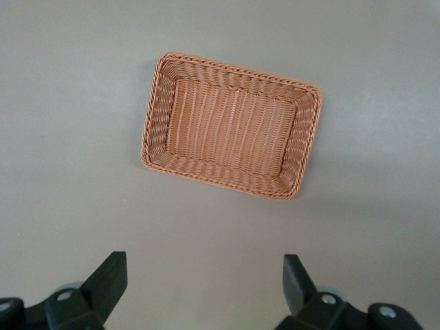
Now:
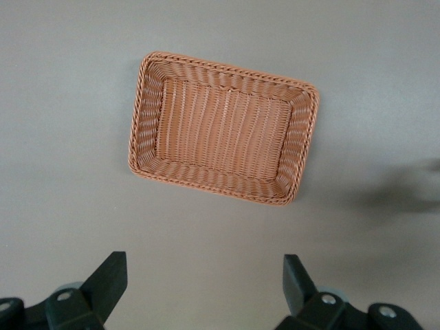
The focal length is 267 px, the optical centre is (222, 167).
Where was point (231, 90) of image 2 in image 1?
[239, 90]
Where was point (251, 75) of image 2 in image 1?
[259, 76]
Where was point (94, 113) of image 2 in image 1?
[109, 109]
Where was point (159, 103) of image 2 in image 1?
[171, 101]
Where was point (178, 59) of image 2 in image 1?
[191, 59]
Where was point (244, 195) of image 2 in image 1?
[249, 189]
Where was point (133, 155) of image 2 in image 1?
[145, 149]
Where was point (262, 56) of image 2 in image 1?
[269, 59]
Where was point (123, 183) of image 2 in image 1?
[134, 176]
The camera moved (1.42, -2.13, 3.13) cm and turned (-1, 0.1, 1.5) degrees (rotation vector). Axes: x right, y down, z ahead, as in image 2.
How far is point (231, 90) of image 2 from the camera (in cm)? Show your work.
Same point in image 1: (239, 90)
Lens distortion: small
Corrected for the turn = (239, 90) rotated by (1, -0.1, -1.5) degrees = (237, 85)
Disparity in x = 237 - 231 = 6 px, too small to triangulate
Estimated depth: about 55.1 cm
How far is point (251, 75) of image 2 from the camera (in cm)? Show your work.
Same point in image 1: (259, 76)
Lens distortion: small
Corrected for the turn = (259, 76) rotated by (1, -0.1, -1.5) degrees = (256, 70)
Disparity in x = 256 - 251 = 5 px, too small to triangulate
Estimated depth: about 49.3 cm
